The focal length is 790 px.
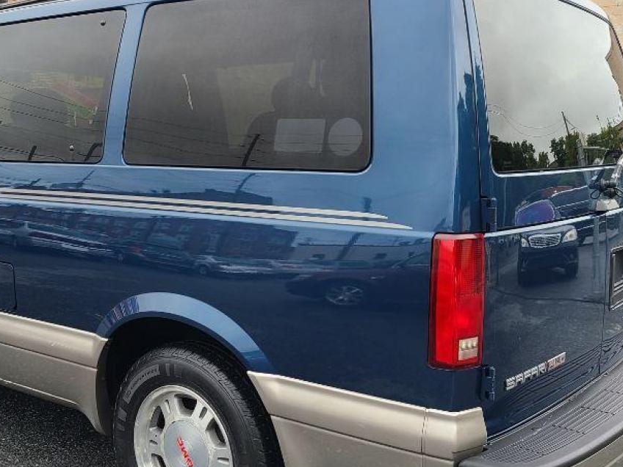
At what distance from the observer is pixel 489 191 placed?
7.60 ft

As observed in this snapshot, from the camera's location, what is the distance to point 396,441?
232cm

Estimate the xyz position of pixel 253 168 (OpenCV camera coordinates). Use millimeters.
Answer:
(-192, -215, 2590)

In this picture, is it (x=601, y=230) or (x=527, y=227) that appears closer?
(x=527, y=227)

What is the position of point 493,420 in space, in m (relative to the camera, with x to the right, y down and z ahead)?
(0.53, 0.55, 2.39)

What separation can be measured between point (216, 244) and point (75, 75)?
43.4 inches

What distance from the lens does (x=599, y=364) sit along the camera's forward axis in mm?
3033

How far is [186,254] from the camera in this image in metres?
2.69

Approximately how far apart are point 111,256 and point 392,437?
4.10ft

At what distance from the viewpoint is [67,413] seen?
420cm

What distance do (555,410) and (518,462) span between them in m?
0.48

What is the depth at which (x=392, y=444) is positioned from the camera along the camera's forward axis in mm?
2330

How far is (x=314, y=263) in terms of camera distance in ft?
7.90

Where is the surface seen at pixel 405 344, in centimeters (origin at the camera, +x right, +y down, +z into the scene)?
(27, 32, 229)

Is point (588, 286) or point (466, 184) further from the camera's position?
point (588, 286)

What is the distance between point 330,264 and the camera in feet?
7.81

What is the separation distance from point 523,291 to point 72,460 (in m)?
2.27

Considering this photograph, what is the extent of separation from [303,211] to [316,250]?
0.43 feet

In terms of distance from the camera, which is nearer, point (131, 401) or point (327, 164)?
point (327, 164)

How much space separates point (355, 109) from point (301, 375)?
2.77 ft

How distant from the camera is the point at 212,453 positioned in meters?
2.77
